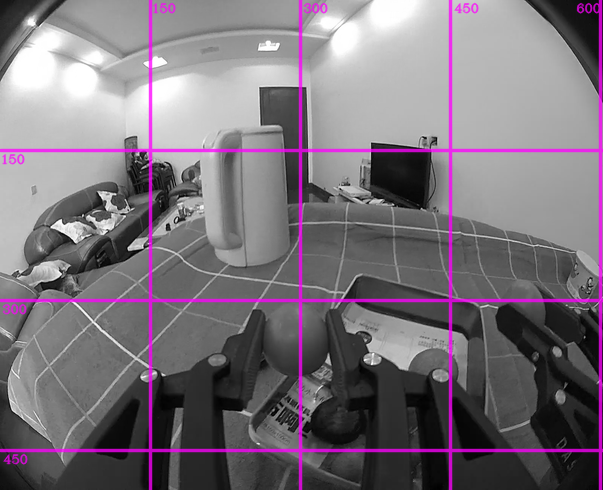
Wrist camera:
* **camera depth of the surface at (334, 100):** 2.7 m
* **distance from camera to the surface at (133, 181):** 3.0 m
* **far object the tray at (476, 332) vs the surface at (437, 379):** The tray at (476, 332)
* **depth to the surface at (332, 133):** 3.1 m
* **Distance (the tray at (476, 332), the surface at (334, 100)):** 3.5 m
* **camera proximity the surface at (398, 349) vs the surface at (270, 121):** The surface at (398, 349)
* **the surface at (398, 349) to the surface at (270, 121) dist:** 4.3 m
